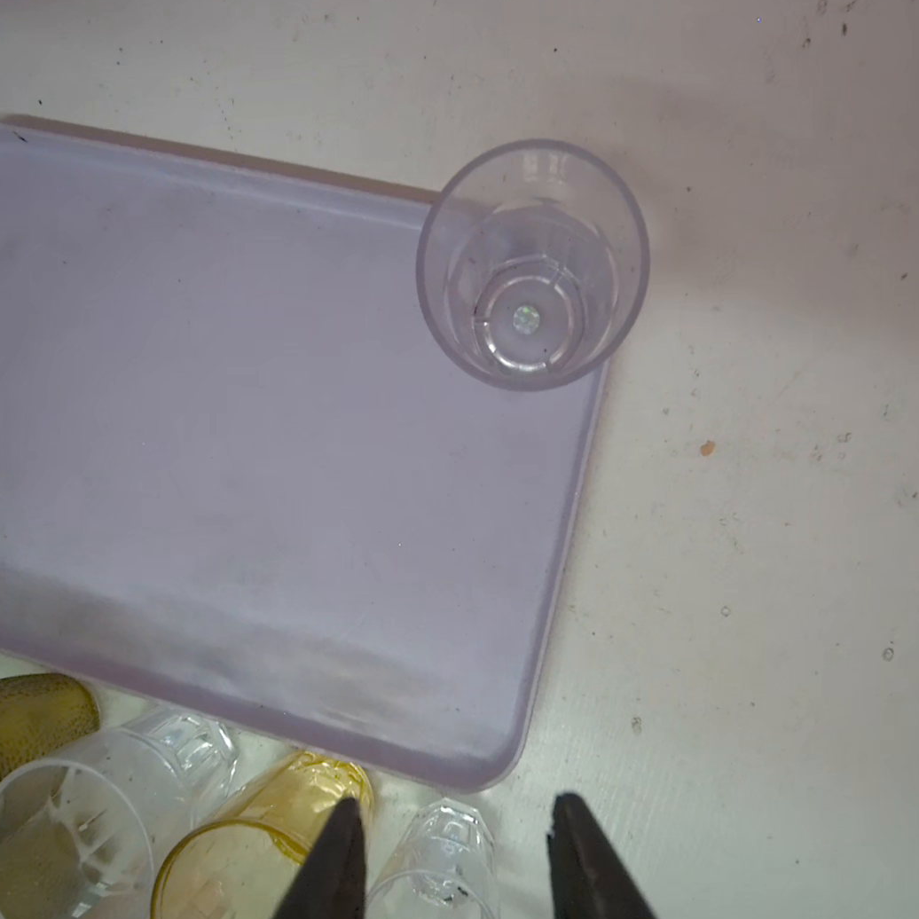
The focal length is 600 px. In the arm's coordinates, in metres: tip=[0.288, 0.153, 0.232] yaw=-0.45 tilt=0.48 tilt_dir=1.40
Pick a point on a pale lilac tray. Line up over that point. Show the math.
Pale lilac tray: pixel (201, 439)
Spot straight below the gripper: (500, 589)
Error right in the image ~ -0.164 m
Error up in the image ~ 0.074 m
Image right, in the arm's axes = (cos(yaw), sin(yaw)) = (cos(-0.45), sin(-0.45)) = (0.900, -0.435)
Image up, in the arm's axes = (-sin(yaw), cos(yaw)) = (0.435, 0.900)
Move = error right * image right + error up * image up = -0.164 * (0.900, -0.435) + 0.074 * (0.435, 0.900) = (-0.115, 0.138) m
Goal = tip + move = (0.288, 0.153) + (-0.115, 0.138) = (0.173, 0.291) m
Distance to move = sqrt((-0.115)**2 + 0.138**2) = 0.180 m
Lined up already (within 0.02 m)? 0.180 >= 0.02, so no
